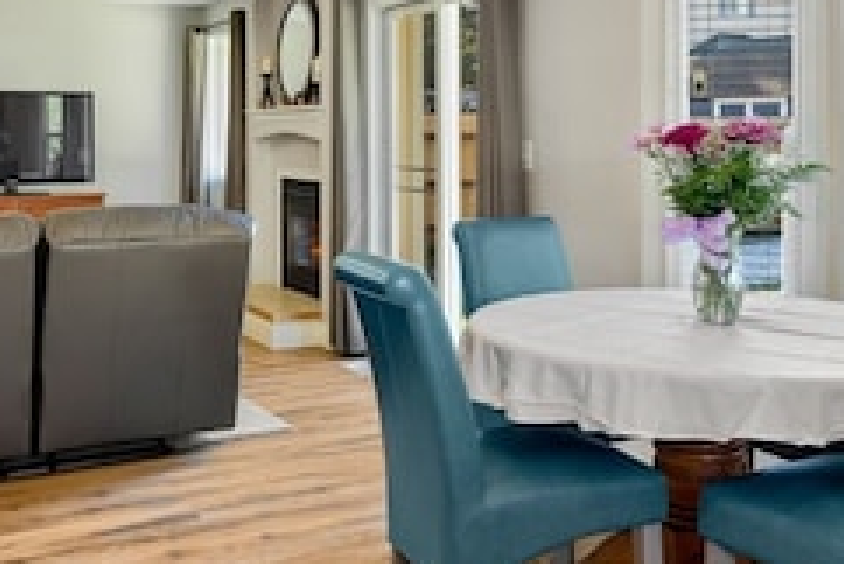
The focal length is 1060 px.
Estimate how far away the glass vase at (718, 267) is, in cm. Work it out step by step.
Opposite edges: (719, 221), (718, 325)
Actual span ≈ 26.8 cm
Span in the image = sqrt((719 - 718)^2 + (325 - 221)^2) = 104 px
Distance from the camera = focal length * actual span / span in the image = 1060 * 26.8 / 104 = 273.2 cm
